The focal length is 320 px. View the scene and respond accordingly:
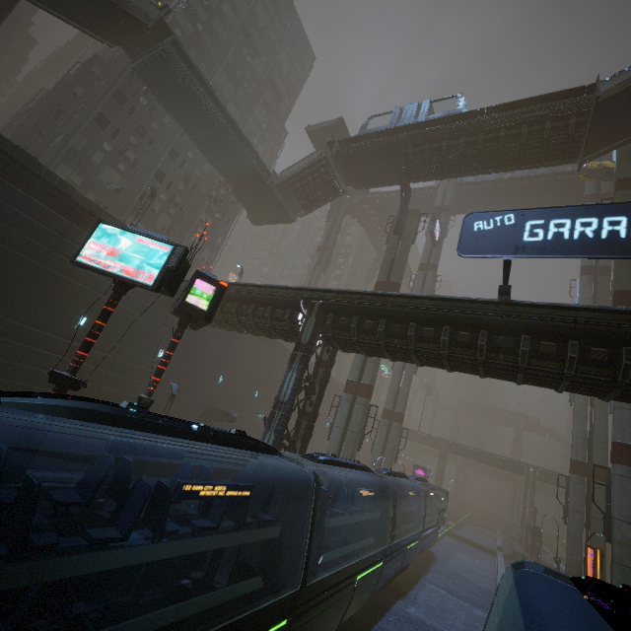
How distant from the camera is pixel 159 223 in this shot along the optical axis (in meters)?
33.8

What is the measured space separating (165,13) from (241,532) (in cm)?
3084

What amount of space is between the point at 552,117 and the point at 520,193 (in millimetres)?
22419

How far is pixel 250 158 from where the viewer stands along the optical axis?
1165 inches

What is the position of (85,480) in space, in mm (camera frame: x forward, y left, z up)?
(5496, 4010, -2877)

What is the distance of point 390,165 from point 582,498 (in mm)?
30513

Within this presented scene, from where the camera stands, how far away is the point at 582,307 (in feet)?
33.2

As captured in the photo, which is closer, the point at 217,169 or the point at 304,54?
the point at 217,169

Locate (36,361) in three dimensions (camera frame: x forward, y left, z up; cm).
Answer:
(1717, 1516, -250)

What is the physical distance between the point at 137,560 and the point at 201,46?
47.2 m

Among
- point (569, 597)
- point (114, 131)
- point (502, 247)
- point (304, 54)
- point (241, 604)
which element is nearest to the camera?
point (569, 597)

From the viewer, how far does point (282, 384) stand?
15.6 metres

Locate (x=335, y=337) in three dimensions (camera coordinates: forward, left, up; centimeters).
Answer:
(1576, -101, -111)

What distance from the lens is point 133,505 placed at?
4828 millimetres

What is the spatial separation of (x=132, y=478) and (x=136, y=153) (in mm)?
29442

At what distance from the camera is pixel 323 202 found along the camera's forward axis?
3222 cm

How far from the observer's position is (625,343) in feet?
32.8

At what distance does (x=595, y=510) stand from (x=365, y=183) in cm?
3238

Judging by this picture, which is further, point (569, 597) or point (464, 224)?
point (464, 224)

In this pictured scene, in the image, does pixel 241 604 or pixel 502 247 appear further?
pixel 502 247

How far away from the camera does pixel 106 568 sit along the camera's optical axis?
414 cm

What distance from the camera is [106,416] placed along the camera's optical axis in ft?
15.5

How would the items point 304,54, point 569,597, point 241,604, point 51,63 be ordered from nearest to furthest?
1. point 569,597
2. point 241,604
3. point 304,54
4. point 51,63
